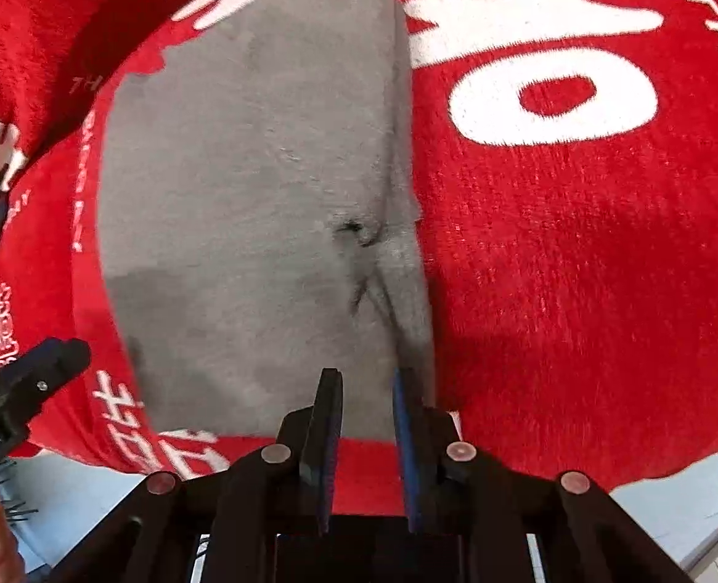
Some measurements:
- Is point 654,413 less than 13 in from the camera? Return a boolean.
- true
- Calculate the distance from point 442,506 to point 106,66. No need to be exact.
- I get 21 in.
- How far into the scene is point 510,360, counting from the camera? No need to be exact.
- It's roughly 7 in from the lens.
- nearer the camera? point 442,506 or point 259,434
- Should be point 442,506.
